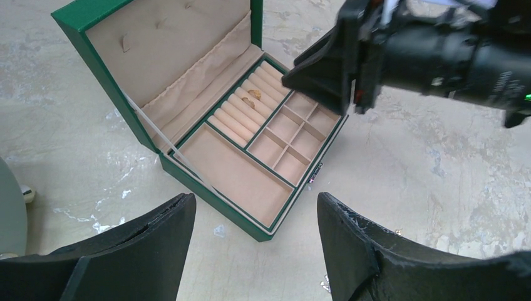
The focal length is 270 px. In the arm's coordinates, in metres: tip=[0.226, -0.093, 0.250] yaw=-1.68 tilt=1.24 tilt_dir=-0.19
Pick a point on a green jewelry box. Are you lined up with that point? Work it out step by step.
Green jewelry box: pixel (240, 135)
Where the gripper would land if lowered vertically: (218, 238)
Gap right in the image ≈ 0.015 m
Gap up in the image ≈ 0.129 m
Image right, in the arm's axes = (cos(yaw), sin(yaw)) = (cos(-1.68), sin(-1.68)) = (-0.109, -0.994)
Image up, in the arm's axes = (-sin(yaw), cos(yaw)) = (0.994, -0.109)
Move = gap right · image right + gap up · image up = 0.015 · (-0.109, -0.994) + 0.129 · (0.994, -0.109) = (0.127, -0.029) m
Target = tip + move = (0.226, -0.093) + (0.127, -0.029) = (0.353, -0.122) m
Distance to move = √(0.127² + (-0.029)²) = 0.130 m
Lined up (within 0.02 m)? 0.130 ≥ 0.02, so no
